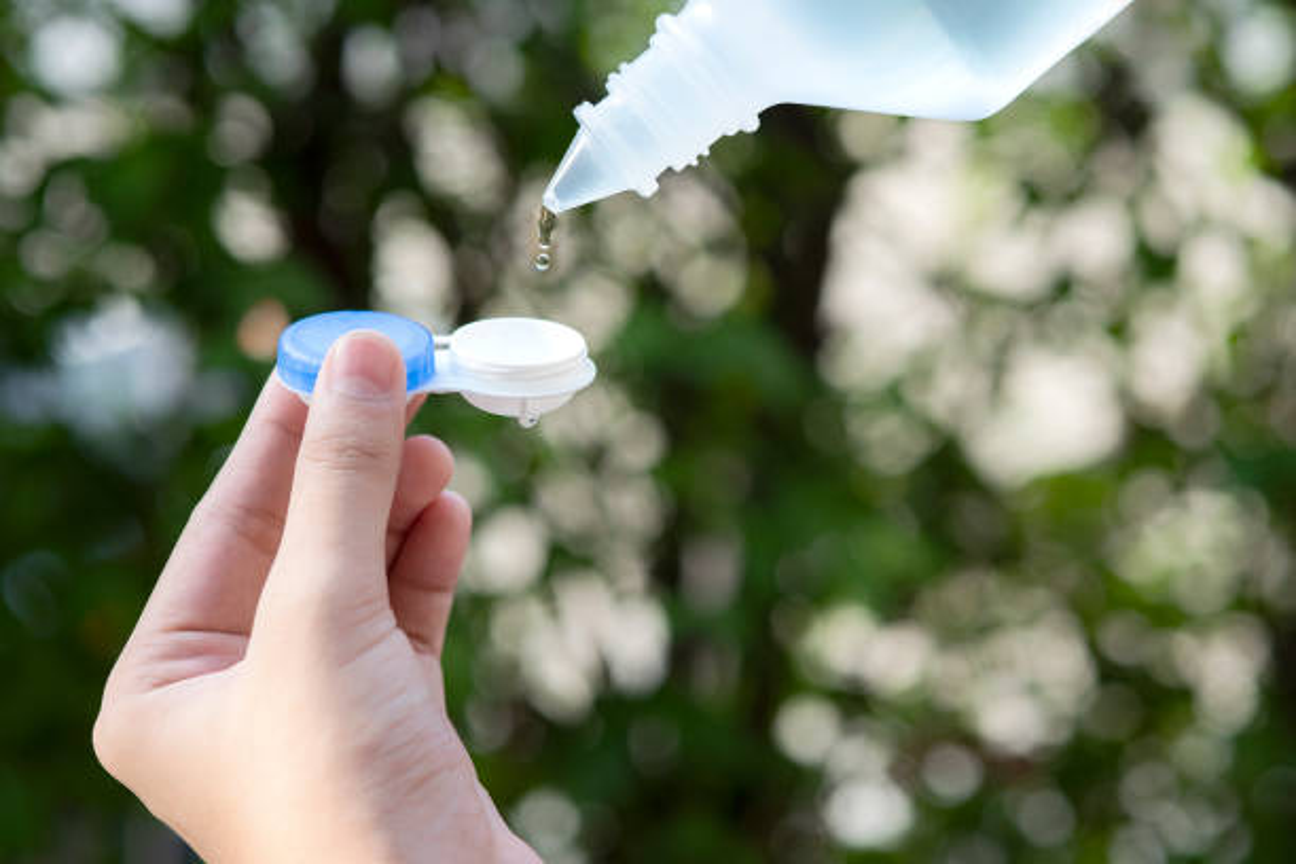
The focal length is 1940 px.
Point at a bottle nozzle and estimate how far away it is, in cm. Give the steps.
Location: (581, 178)
Endpoints: (547, 208), (604, 157)
Size in pixels = √((604 − 547)² + (208 − 157)²) = 76 px
True size ≈ 1.5 cm
Depth = focal length × true size / size in pixels = 1940 × 1.5 / 76 = 38.3 cm
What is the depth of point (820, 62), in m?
0.375
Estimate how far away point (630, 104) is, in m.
0.362
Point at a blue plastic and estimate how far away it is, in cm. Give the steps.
Location: (337, 325)
Endpoints: (280, 350), (435, 344)
Size in pixels = √((435 − 280)² + (350 − 344)²) = 155 px
True size ≈ 3.1 cm
Depth = focal length × true size / size in pixels = 1940 × 3.1 / 155 = 38.8 cm
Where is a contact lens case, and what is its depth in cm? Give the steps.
Location: (454, 358)
Endpoints: (280, 342), (594, 371)
Size in pixels = √((594 − 280)² + (371 − 342)²) = 315 px
True size ≈ 6.3 cm
Depth = focal length × true size / size in pixels = 1940 × 6.3 / 315 = 38.8 cm
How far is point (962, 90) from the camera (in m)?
0.376
